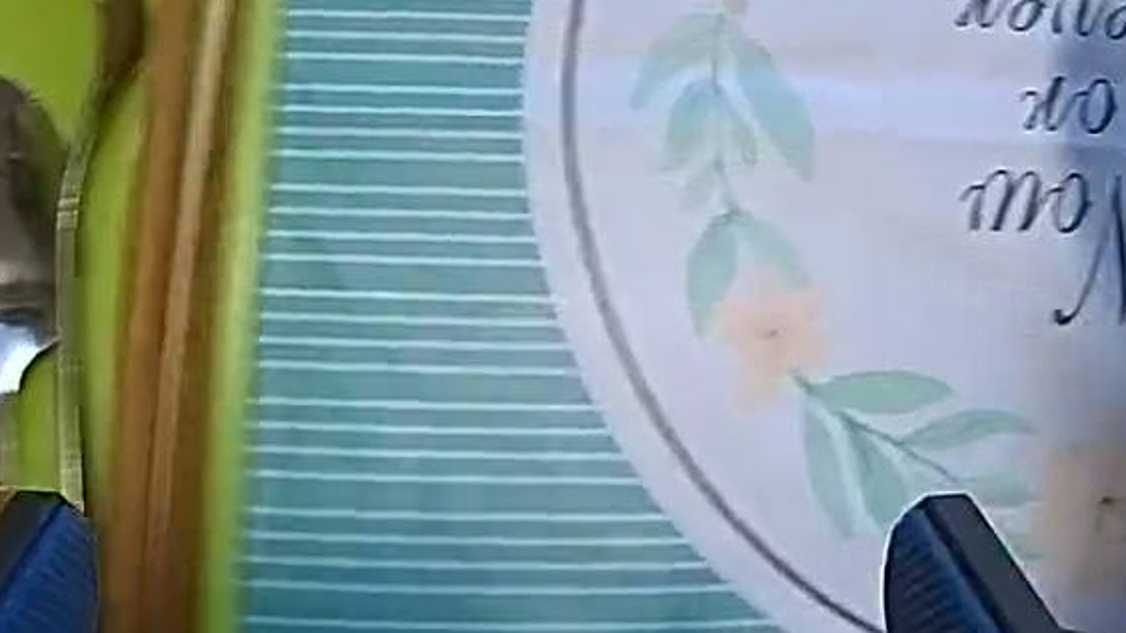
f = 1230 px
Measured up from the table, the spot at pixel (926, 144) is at 0 mm.
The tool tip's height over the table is 51 mm.
